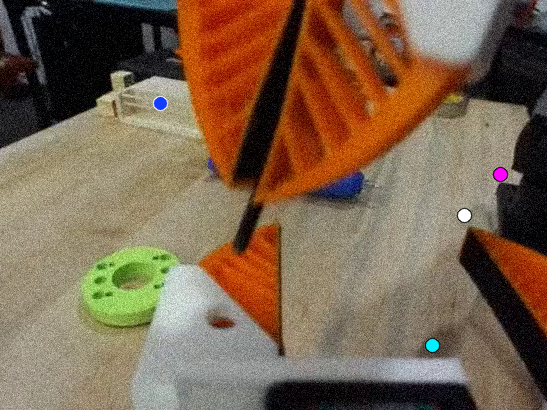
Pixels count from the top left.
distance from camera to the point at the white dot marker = 51 cm
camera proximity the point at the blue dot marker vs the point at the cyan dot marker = the point at the cyan dot marker
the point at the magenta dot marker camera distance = 60 cm
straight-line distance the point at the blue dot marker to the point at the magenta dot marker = 55 cm
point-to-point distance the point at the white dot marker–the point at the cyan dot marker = 22 cm
